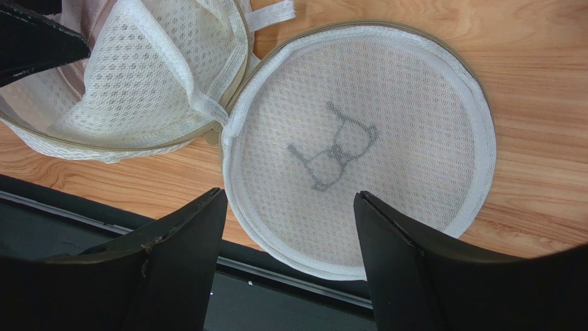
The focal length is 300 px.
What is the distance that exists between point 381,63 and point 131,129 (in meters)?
0.151

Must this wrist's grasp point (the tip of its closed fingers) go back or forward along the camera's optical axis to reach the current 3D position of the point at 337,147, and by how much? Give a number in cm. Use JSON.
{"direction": "forward", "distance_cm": 4.1}

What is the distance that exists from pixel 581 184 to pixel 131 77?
0.811 feet

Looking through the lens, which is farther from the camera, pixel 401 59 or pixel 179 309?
pixel 401 59

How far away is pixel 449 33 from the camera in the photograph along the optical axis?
0.535ft

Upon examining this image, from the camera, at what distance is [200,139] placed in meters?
0.215

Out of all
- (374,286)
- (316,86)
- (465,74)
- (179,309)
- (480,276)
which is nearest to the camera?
(480,276)

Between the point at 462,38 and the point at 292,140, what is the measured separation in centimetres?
11.3

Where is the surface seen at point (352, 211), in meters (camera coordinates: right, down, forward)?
(0.041, 0.031, 0.196)

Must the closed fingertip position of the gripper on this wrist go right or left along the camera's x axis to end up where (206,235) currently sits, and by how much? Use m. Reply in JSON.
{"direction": "left", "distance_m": 0.033}

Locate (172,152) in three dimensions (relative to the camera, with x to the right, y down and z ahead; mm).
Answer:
(-88, -9, 223)

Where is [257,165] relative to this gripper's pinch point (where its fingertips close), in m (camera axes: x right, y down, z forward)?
(-0.022, -0.017, 0.057)

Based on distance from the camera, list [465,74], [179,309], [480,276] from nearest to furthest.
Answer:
[480,276] → [179,309] → [465,74]

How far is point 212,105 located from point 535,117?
7.13 inches

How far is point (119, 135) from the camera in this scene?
0.557 feet

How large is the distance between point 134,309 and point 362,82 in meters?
0.161

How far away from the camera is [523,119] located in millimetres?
162

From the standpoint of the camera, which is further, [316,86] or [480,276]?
[316,86]

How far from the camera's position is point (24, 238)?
0.917ft

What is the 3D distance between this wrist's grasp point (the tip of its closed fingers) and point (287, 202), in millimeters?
57

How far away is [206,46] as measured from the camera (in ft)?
0.540

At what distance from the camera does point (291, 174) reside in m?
0.202

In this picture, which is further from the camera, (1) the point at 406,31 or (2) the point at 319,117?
(2) the point at 319,117

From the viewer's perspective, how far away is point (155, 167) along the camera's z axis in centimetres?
22.9

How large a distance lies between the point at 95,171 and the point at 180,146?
10.1 cm

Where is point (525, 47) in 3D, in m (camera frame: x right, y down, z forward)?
(0.125, -0.062, 0.156)

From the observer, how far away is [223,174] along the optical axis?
7.85 inches
